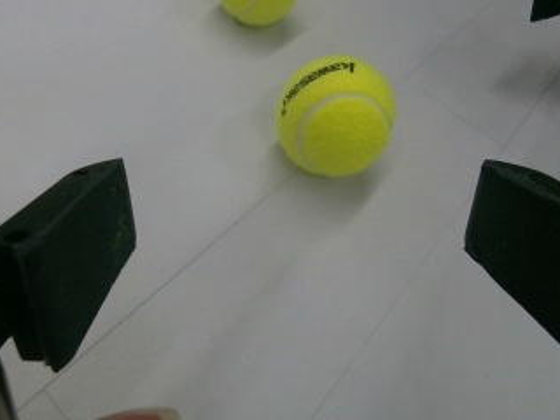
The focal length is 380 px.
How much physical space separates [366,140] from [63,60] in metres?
0.205

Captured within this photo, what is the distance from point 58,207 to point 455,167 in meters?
0.255

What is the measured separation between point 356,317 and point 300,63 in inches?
7.56

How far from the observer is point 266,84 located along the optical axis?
270mm

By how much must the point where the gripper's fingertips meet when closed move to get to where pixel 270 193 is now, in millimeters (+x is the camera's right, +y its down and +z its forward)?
(-9, -5, 116)

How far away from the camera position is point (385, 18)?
1.123 feet

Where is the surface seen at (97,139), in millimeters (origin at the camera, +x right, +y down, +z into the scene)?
(-107, -42, 221)

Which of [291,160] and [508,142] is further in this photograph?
[508,142]

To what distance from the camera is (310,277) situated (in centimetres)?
20.2

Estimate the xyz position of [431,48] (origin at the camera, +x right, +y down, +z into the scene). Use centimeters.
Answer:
(13.3, -14.2, 33.2)

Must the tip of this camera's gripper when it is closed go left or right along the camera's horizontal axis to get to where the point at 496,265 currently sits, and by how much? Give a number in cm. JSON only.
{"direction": "right", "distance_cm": 4.6}

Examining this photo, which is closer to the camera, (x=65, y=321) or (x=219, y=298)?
(x=65, y=321)

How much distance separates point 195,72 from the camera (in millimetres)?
263

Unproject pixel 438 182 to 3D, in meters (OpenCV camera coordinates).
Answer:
(0.105, -0.018, 0.253)

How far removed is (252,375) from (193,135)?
143 millimetres

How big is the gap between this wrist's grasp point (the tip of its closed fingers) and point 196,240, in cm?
10.6

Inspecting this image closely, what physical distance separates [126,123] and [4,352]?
137 mm

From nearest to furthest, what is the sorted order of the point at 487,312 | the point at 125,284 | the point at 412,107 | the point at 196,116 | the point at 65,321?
the point at 65,321 → the point at 125,284 → the point at 487,312 → the point at 196,116 → the point at 412,107

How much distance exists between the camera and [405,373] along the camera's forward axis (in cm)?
18.6

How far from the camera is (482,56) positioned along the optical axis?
1.116 ft

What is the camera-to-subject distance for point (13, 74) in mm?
235

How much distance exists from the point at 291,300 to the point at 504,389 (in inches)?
4.59

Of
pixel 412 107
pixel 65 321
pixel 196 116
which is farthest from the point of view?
pixel 412 107

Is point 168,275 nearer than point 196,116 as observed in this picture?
Yes

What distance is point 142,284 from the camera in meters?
0.184

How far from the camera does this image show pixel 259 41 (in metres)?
0.293

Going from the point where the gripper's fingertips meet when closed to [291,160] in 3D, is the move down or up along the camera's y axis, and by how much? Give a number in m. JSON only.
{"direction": "up", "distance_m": 0.027}
